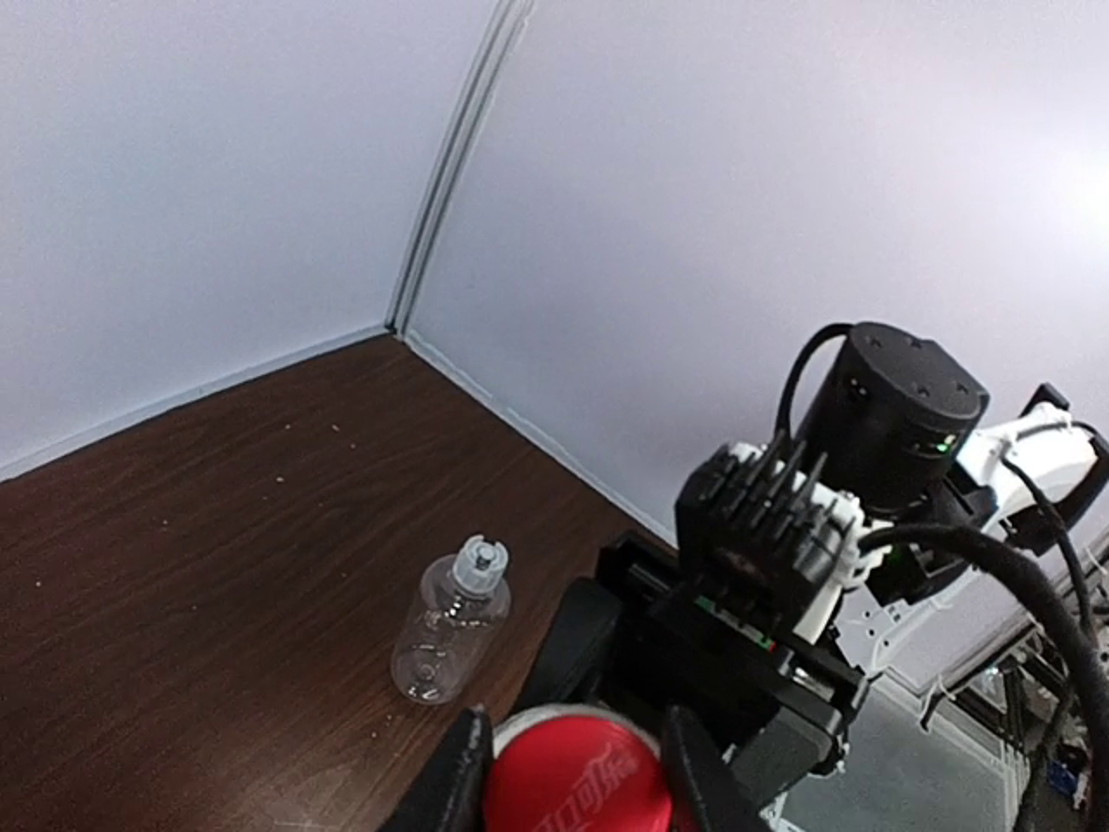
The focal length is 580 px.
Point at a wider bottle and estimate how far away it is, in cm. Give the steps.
Pixel: (453, 630)
Edge pixels: (411, 603), (493, 636)
Span in the image = √((493 − 411)² + (636 − 603)²) = 88 px
Actual span ≈ 6.4 cm
Depth = focal length × actual span ÷ span in the image = 580 × 6.4 ÷ 88 = 42.2 cm
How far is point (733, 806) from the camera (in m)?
0.06
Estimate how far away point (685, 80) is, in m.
0.60
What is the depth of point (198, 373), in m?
0.61
